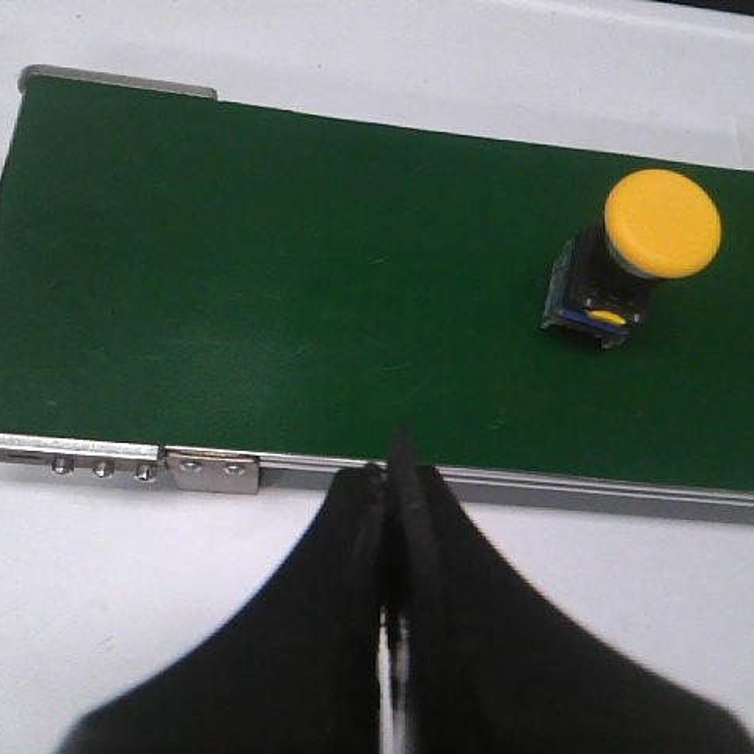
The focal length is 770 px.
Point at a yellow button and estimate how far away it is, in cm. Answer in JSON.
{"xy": [660, 219], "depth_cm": 24.3}
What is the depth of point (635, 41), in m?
0.463
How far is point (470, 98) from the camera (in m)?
0.432
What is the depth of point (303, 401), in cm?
28.8
